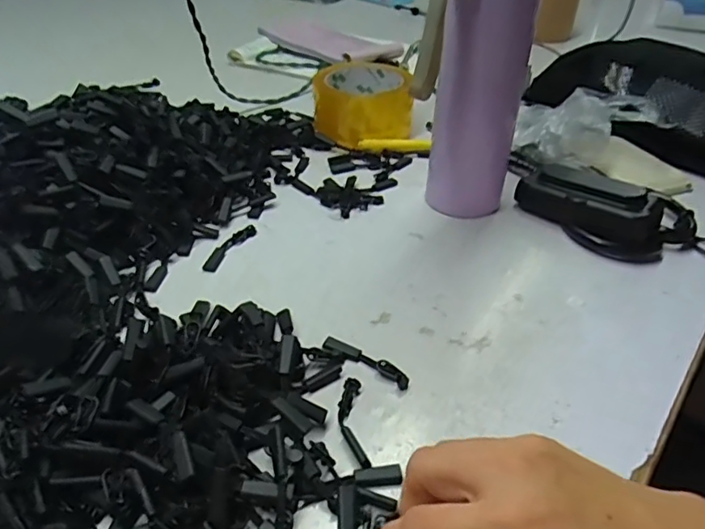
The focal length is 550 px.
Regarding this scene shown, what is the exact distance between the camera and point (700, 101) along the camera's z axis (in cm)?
50.6

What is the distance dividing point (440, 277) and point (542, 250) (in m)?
0.093

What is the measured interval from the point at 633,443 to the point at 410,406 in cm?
11.9

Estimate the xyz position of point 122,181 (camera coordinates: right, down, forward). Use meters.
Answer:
(-0.175, -0.063, 0.419)

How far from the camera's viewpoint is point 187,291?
0.381 metres

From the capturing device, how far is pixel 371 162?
1.728 ft

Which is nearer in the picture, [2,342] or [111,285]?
[2,342]

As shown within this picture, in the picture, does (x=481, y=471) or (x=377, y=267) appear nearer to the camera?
(x=481, y=471)

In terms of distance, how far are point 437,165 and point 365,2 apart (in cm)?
67.0

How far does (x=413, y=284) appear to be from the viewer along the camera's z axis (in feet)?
1.276

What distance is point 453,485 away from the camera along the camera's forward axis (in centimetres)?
21.6

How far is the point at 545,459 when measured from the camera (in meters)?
0.207

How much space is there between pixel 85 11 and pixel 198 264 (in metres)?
0.970

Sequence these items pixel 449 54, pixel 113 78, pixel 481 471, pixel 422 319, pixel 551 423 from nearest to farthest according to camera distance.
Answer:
pixel 481 471
pixel 551 423
pixel 422 319
pixel 449 54
pixel 113 78

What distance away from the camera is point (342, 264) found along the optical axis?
1.345ft

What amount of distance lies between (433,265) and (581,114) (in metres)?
0.210

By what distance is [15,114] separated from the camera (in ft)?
1.369

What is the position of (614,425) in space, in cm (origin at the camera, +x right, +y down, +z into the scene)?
(14.3, 8.8, 30.1)

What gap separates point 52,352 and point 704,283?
0.430 m

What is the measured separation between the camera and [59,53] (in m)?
1.164

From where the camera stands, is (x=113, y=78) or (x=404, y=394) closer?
(x=404, y=394)

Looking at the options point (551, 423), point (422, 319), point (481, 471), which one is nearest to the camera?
point (481, 471)

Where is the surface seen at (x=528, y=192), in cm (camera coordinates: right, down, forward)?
(14.6, -6.0, 46.0)
